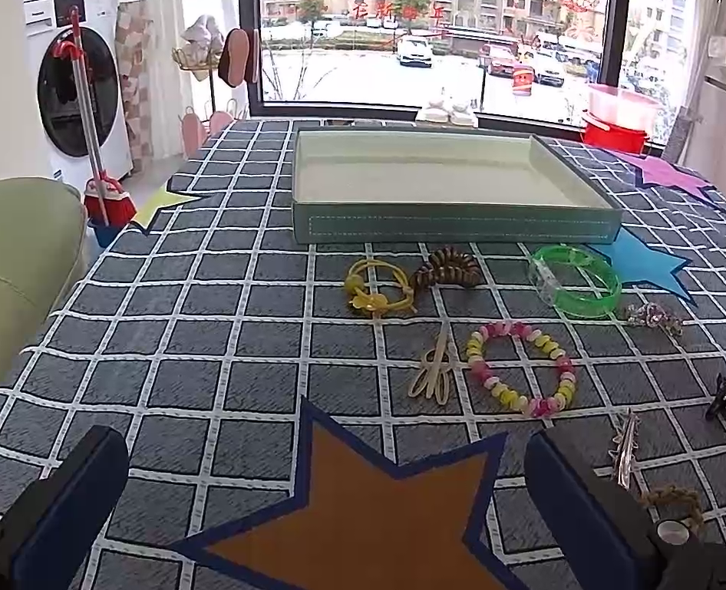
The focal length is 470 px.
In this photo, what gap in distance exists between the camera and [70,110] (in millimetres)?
1329

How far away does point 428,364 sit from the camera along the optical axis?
0.262m

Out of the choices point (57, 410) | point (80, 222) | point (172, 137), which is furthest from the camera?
point (172, 137)

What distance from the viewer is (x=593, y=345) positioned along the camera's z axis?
0.918 ft

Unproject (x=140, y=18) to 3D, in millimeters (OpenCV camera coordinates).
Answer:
(-884, -1141, 1537)

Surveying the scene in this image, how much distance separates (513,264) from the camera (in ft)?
1.165

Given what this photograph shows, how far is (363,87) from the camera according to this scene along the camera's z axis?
2.124 metres

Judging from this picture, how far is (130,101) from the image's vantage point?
170.9 cm

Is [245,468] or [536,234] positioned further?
[536,234]

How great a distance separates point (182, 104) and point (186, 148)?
0.695 feet

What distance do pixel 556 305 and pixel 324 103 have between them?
82.24 inches

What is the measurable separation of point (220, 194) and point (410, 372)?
27.8 centimetres

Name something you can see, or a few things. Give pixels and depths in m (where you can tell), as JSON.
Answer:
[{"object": "shallow teal tray", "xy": [457, 222], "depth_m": 0.363}, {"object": "pink-and-yellow bead bracelet", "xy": [522, 367]}, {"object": "green bangle", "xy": [575, 278]}, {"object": "tan clip", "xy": [433, 367], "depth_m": 0.258}, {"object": "yellow cord bracelet", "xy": [377, 288]}, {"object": "brown coiled bracelet", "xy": [447, 265]}]

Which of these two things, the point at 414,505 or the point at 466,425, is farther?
the point at 466,425

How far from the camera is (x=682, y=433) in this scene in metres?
0.220

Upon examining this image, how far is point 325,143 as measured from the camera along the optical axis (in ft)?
1.692

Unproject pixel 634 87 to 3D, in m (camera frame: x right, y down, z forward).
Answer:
(1.384, -1.029, 1.931)

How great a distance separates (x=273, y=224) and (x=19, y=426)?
0.255m
